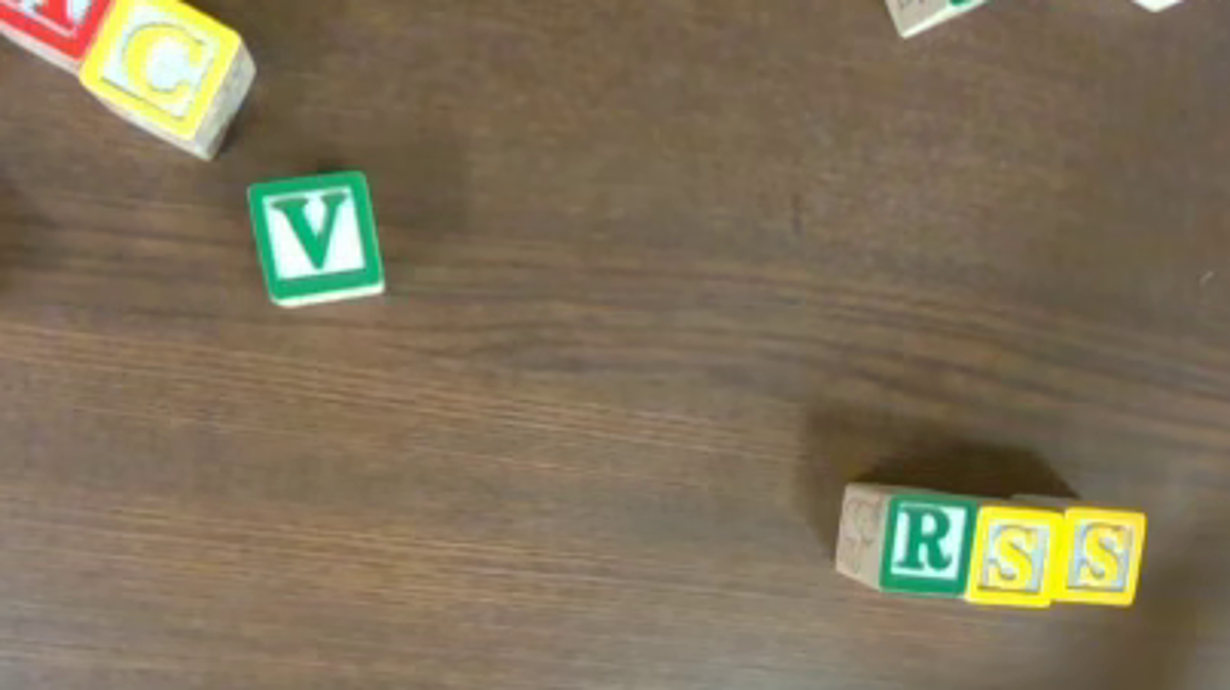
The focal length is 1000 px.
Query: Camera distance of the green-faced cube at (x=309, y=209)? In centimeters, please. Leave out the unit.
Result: 26
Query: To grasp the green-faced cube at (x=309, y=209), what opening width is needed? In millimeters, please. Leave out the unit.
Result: 30
